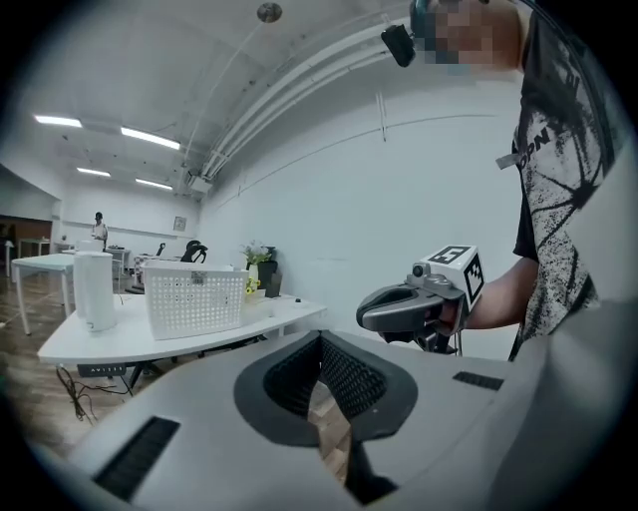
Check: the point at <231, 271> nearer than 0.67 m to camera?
yes
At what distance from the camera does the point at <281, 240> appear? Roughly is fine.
159 cm, roughly.
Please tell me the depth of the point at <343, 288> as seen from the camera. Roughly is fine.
That's 108 cm.
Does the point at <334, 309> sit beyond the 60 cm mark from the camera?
yes
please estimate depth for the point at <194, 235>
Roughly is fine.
Estimated at 491 cm.
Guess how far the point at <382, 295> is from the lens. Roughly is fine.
That's 20 cm.
